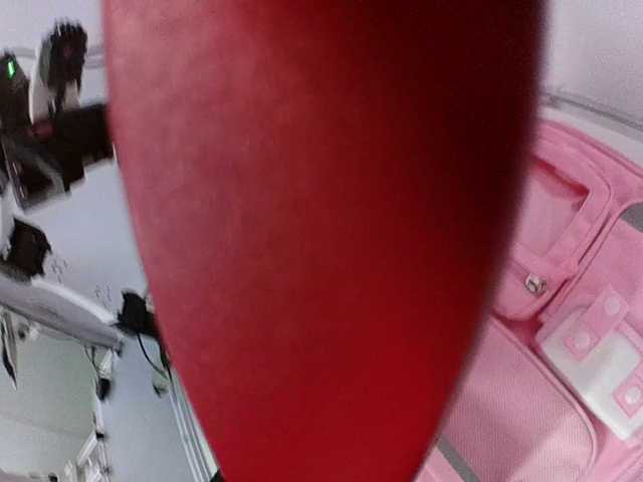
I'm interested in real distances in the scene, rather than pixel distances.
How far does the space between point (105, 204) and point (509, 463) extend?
85.5 centimetres

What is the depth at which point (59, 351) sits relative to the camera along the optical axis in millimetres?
853

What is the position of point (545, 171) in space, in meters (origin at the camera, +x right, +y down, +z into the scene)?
(0.205, -0.063, 0.257)

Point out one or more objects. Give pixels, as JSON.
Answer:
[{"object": "folder", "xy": [322, 242]}]

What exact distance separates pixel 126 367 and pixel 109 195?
479 millimetres

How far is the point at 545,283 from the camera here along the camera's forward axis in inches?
9.04

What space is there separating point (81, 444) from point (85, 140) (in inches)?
44.30

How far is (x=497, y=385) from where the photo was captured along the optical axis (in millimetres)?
220

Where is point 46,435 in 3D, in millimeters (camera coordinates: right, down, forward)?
(-861, 624, 759)

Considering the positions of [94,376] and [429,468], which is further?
[94,376]

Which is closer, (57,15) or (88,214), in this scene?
(57,15)

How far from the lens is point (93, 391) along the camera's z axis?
3.000 ft

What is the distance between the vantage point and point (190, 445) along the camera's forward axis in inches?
20.60

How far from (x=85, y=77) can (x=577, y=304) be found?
85.2cm

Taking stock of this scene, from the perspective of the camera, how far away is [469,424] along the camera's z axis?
8.55 inches

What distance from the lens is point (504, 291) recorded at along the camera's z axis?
0.814 ft

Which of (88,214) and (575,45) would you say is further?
(88,214)

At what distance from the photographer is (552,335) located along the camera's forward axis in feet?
0.686
